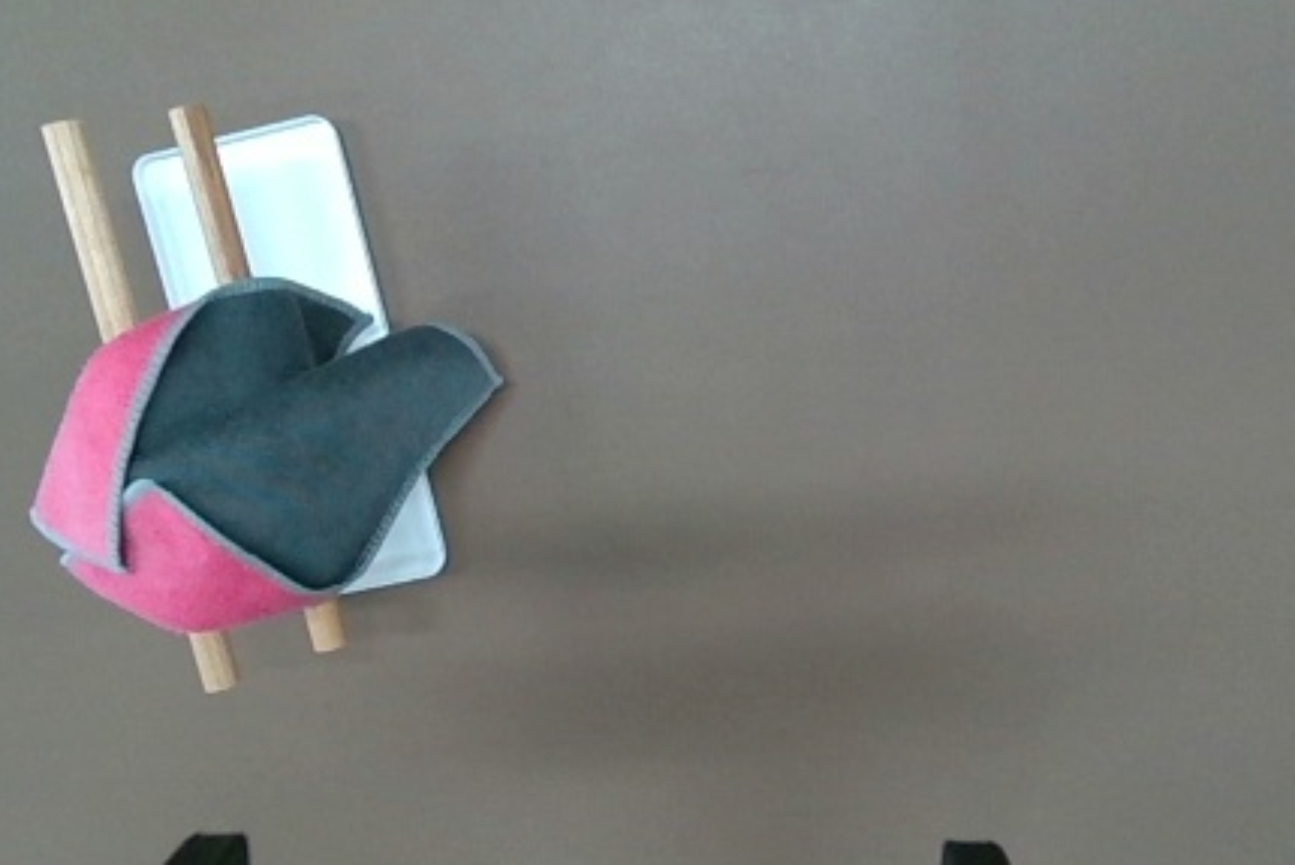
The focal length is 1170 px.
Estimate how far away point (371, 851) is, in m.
0.65
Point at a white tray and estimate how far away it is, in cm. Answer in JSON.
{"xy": [287, 173], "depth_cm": 58.1}
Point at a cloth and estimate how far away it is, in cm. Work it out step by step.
Location: (233, 465)
Endpoints: (124, 605), (345, 303)
Span in the image = √((345 - 124)² + (605 - 303)²) = 374 px
Actual span ≈ 16.4 cm
Depth = focal length × actual span / span in the image = 1170 × 16.4 / 374 = 51.3 cm
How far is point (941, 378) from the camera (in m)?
0.59
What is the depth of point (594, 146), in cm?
57.7
